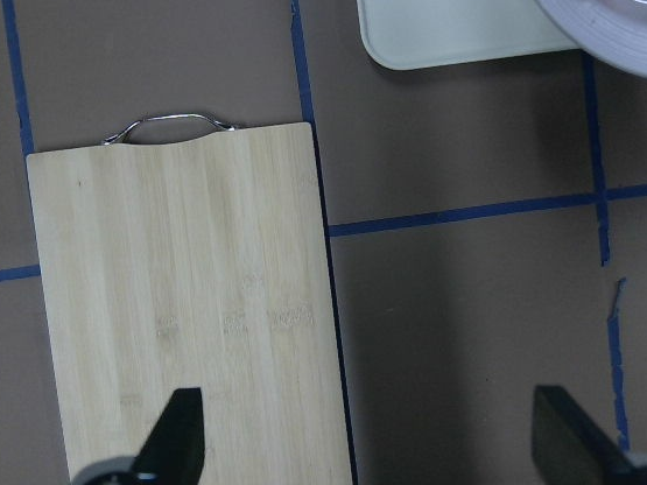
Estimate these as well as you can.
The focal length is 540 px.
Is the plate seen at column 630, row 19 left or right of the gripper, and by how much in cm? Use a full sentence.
Centering the tool tip on the plate seen at column 630, row 19 calls for a sideways translation of 20.7 cm right.

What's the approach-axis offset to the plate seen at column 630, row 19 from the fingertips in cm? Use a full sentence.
The forward offset of the plate seen at column 630, row 19 from the gripper's fingertips along the approach axis is 23.9 cm.

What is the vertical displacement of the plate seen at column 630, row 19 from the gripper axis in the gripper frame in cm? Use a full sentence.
Relative to where the jaws point in the wrist view, the plate seen at column 630, row 19 is 16.7 cm up.

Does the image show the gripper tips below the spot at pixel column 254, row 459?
No.

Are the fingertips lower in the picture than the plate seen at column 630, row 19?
Yes.

